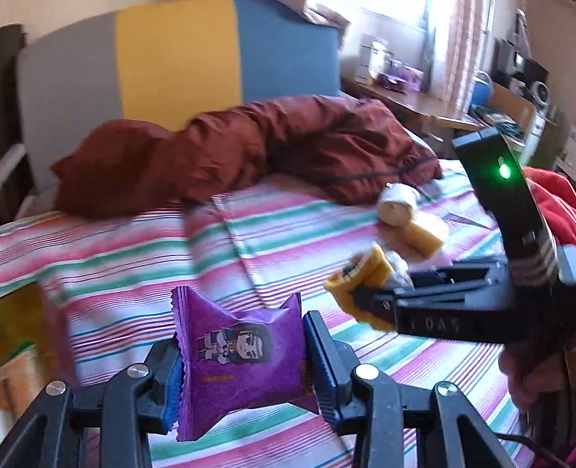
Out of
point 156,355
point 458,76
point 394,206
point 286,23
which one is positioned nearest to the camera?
point 156,355

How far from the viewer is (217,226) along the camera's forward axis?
0.34 metres

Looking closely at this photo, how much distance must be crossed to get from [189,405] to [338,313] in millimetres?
207

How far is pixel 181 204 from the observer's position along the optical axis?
374 mm

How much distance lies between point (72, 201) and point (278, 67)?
77.6cm

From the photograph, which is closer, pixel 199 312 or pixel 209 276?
pixel 199 312

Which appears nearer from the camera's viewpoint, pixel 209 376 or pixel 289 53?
pixel 209 376

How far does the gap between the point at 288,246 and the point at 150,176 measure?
0.602 ft

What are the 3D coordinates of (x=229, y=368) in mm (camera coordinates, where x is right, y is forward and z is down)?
(-19, 89, 47)

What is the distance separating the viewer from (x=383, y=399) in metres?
0.07

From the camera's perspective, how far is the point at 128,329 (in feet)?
0.72

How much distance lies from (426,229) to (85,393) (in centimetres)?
37.9

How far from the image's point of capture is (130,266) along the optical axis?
0.28 m

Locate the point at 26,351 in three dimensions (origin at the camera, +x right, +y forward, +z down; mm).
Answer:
(-207, 139, 96)

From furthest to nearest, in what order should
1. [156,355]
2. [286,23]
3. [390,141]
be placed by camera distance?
1. [286,23]
2. [390,141]
3. [156,355]

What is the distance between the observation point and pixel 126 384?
61 mm

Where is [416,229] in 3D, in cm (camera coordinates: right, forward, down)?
(17.2, 35.1, -0.7)

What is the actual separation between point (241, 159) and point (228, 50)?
61.0 cm

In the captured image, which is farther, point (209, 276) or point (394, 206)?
point (394, 206)

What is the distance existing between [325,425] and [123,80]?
0.93 m

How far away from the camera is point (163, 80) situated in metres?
0.70

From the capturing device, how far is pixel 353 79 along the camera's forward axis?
1146 mm

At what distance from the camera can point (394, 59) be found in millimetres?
1240
